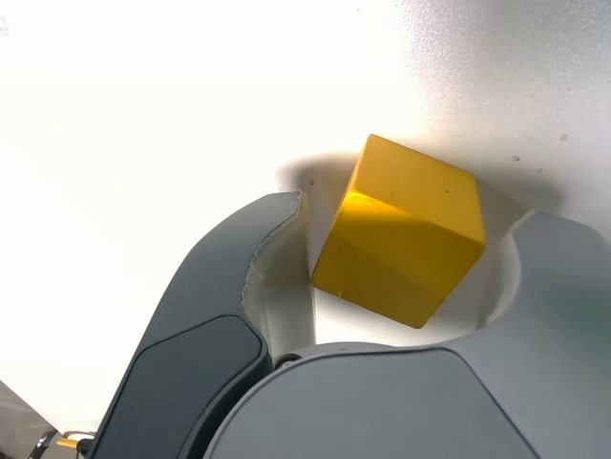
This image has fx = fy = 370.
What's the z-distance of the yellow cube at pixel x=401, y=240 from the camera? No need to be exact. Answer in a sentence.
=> The yellow cube at pixel x=401, y=240 lies at roughly 10 cm from the camera.
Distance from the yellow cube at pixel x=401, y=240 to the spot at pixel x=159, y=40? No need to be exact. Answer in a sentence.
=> The distance separating the spot at pixel x=159, y=40 and the yellow cube at pixel x=401, y=240 is roughly 11 cm.
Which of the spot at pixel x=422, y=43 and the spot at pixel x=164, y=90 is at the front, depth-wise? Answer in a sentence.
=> Comparing the spot at pixel x=422, y=43 and the spot at pixel x=164, y=90, the smaller distance from the camera belongs to the spot at pixel x=422, y=43.
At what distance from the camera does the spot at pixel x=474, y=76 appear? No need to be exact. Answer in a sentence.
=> The z-distance from the camera to the spot at pixel x=474, y=76 is 11 cm.
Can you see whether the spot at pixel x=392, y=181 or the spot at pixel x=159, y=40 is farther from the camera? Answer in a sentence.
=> Measured from the camera, the farther of the spot at pixel x=392, y=181 and the spot at pixel x=159, y=40 is the spot at pixel x=159, y=40.
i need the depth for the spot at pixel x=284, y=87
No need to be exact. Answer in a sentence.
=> In camera coordinates, the spot at pixel x=284, y=87 has a depth of 13 cm.
